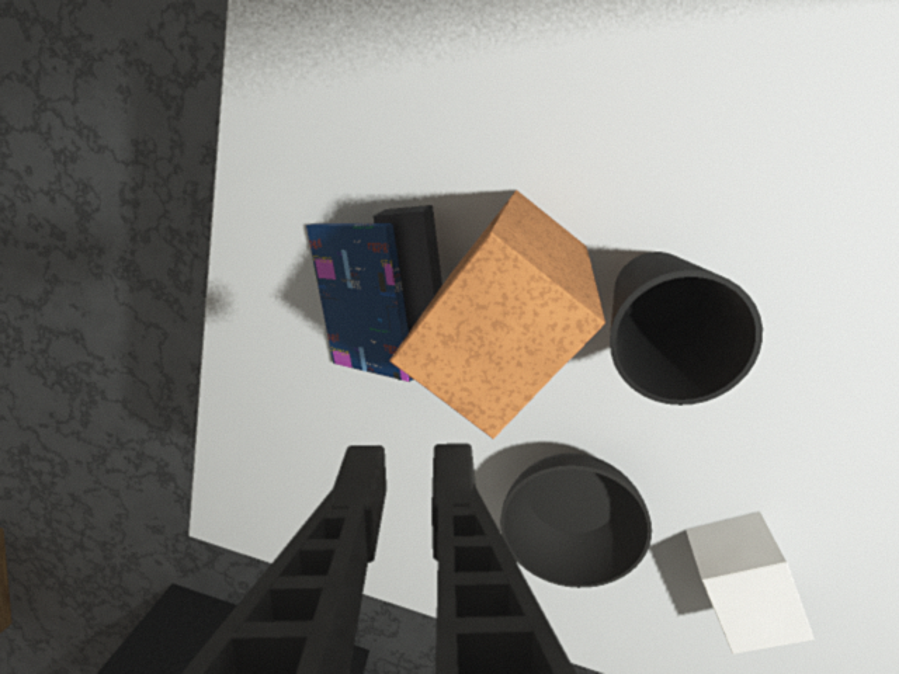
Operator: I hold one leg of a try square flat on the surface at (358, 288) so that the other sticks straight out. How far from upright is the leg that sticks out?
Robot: 29°
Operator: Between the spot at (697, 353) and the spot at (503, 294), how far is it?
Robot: 5.9 inches
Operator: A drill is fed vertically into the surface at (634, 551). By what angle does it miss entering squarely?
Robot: 80°
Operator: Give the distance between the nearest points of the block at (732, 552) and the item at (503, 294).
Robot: 7.7 inches
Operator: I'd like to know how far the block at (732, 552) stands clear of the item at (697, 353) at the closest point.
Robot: 5.8 inches
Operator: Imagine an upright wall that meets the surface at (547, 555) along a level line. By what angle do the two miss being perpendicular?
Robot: 70°
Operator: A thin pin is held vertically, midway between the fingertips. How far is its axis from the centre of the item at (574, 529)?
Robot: 7.0 inches
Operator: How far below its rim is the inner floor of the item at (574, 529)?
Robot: 1.4 inches
